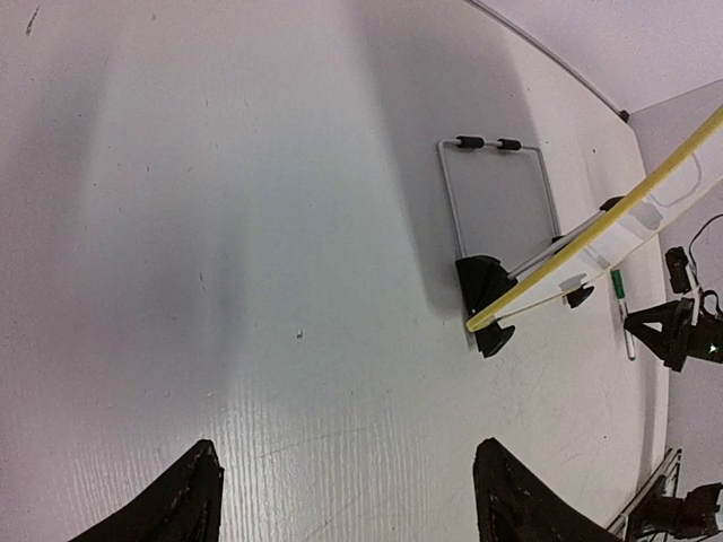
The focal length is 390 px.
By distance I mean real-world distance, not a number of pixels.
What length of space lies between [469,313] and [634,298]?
0.40 meters

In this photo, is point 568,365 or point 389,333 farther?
point 568,365

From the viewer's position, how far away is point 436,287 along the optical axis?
0.27 meters

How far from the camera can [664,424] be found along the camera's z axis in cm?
54.4

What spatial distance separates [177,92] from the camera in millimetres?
196

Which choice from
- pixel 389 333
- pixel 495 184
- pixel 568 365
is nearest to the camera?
pixel 389 333

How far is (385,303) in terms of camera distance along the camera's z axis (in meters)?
0.24

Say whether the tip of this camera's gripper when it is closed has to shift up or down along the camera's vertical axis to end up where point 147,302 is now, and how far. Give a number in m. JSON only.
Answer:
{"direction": "up", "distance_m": 0.033}

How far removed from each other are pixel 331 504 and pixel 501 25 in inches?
21.26

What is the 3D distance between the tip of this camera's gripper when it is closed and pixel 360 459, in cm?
14.2

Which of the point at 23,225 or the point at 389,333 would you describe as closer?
the point at 23,225

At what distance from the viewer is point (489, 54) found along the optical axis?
14.64 inches

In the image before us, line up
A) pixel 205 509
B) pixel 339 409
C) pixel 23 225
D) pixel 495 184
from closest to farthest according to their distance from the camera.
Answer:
pixel 205 509 < pixel 23 225 < pixel 339 409 < pixel 495 184

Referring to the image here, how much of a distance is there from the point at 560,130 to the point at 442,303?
327mm

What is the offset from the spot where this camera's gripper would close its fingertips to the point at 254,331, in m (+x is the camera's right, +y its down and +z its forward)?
(-0.052, -0.016, 0.106)

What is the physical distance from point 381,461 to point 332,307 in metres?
0.10

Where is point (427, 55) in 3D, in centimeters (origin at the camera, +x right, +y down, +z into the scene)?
(6.9, -19.1, 31.3)

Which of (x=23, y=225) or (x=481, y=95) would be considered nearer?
(x=23, y=225)

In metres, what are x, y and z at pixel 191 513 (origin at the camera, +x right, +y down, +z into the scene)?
(-0.037, 0.057, 0.070)

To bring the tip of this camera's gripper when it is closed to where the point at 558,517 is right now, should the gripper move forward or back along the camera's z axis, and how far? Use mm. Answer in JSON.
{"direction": "back", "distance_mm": 39}

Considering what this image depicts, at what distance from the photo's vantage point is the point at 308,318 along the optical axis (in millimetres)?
216

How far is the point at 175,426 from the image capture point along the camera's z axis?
0.17 meters

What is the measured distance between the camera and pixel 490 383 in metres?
0.28

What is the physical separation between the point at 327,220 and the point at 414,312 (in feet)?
0.28

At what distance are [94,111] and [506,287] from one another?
0.28m

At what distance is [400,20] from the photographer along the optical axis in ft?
1.00

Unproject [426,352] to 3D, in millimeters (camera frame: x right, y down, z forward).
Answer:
(51, 60, 255)
